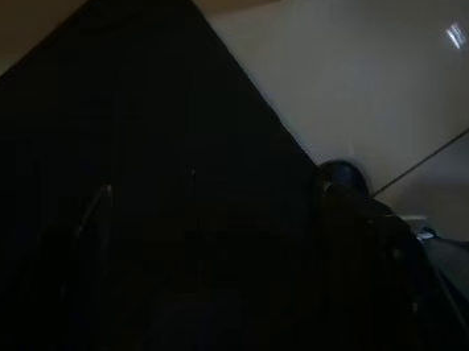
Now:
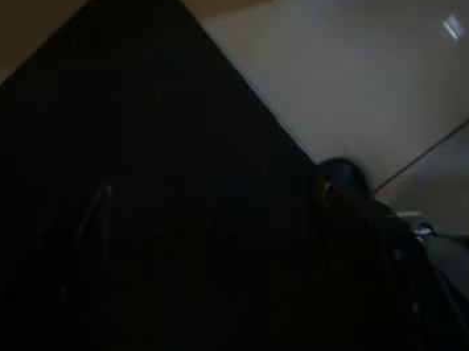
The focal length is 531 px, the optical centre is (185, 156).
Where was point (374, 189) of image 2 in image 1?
[374, 192]
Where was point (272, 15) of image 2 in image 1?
[280, 15]
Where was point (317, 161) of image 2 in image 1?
[318, 163]
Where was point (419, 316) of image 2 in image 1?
on the gripper
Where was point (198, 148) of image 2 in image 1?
[200, 145]
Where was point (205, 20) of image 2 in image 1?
[213, 17]
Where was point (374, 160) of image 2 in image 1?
[374, 164]
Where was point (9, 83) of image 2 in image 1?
[14, 72]
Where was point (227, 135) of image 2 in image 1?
[230, 133]
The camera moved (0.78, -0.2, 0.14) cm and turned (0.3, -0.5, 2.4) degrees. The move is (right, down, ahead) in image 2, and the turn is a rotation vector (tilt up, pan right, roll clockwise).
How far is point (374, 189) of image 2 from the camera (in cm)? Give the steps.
Same point in image 1: (374, 192)
Lens distortion: small
Without the rotation = (374, 192) rotated by (-0.3, 0.5, -2.4) degrees = (381, 187)
Shift in x = 381 - 374 = 7 px, too small to triangulate
Depth ~ 62.2 cm
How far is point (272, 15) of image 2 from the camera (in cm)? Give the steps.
Same point in image 1: (280, 15)
Lens distortion: small
Without the rotation = (280, 15) rotated by (-0.3, 0.5, -2.4) degrees = (279, 14)
Shift in x = 279 - 272 = 7 px, too small to triangulate
Depth ~ 60.7 cm
